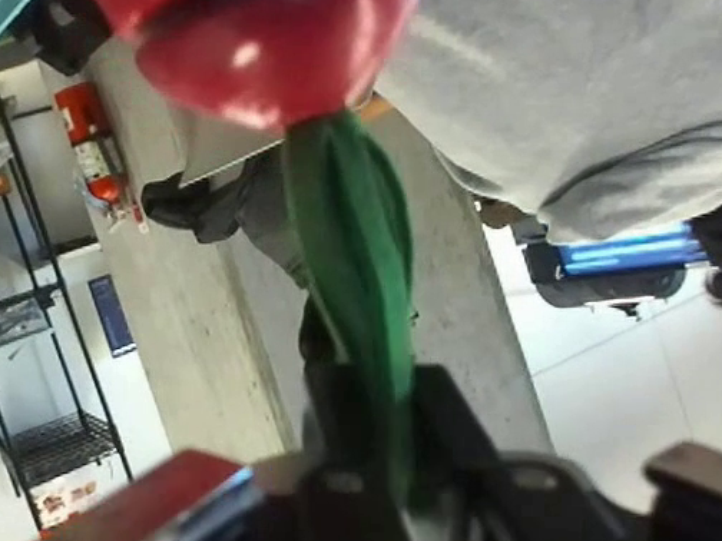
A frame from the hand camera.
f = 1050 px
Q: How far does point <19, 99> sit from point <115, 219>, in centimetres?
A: 178
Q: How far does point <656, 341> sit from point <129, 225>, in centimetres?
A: 395
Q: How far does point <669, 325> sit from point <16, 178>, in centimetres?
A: 360
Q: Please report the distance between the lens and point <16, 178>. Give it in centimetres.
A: 422
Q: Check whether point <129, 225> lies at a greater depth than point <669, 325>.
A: No
